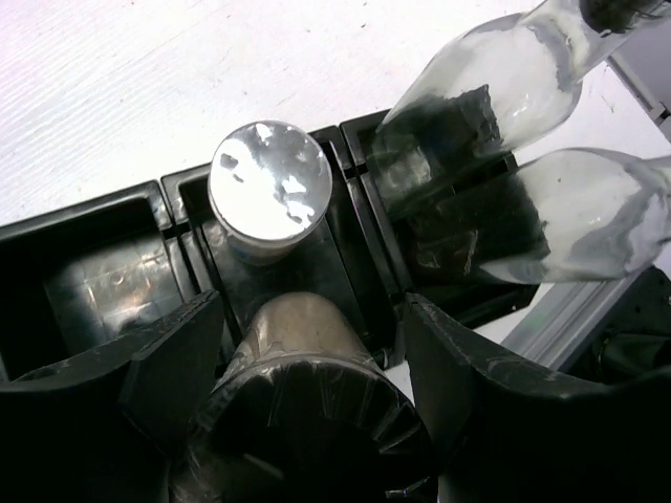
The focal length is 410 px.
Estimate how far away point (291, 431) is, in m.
0.09
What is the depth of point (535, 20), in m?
0.15
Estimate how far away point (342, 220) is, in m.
0.31
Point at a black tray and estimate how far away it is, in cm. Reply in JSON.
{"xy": [99, 266], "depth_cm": 31.1}
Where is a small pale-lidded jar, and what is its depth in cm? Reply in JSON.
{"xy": [271, 178], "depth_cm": 18.7}
